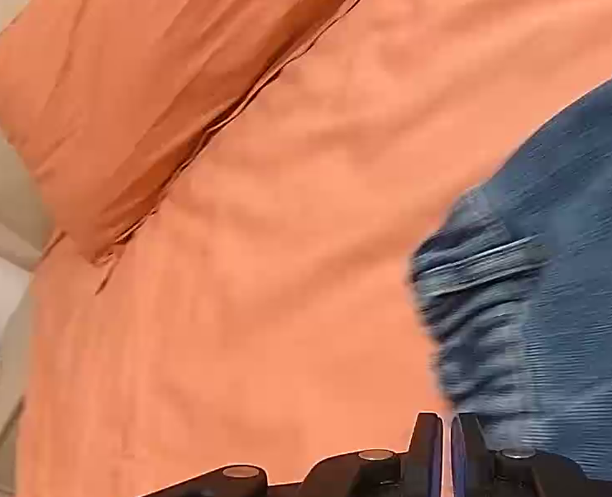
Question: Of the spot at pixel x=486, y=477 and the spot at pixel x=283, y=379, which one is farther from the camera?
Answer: The spot at pixel x=283, y=379 is further away.

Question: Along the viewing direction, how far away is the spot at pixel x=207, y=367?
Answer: Approximately 0.462 metres.

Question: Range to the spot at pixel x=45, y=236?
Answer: Its depth is about 1.200 metres.

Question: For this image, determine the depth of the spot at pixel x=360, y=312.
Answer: About 0.355 metres from the camera.

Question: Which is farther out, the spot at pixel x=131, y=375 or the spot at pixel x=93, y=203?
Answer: The spot at pixel x=93, y=203 lies farther out.

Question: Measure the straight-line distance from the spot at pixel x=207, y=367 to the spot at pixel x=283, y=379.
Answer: Around 0.103 metres.

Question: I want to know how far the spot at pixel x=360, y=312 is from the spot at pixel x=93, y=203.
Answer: Around 0.562 metres.

